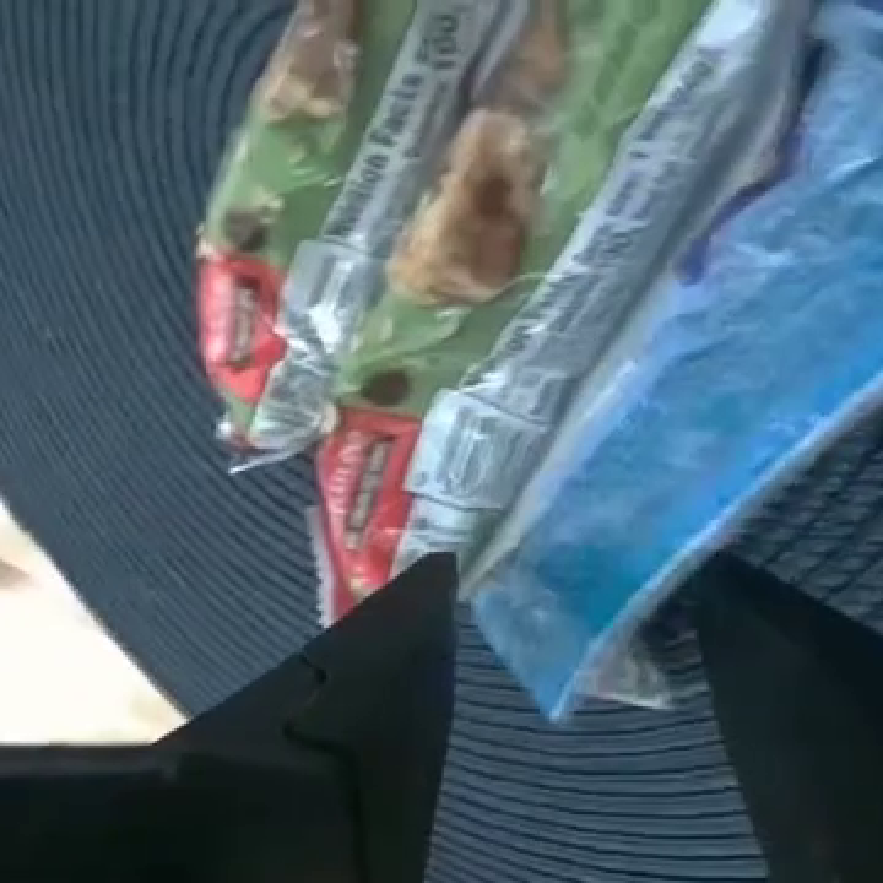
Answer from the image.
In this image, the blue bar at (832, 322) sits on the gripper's right.
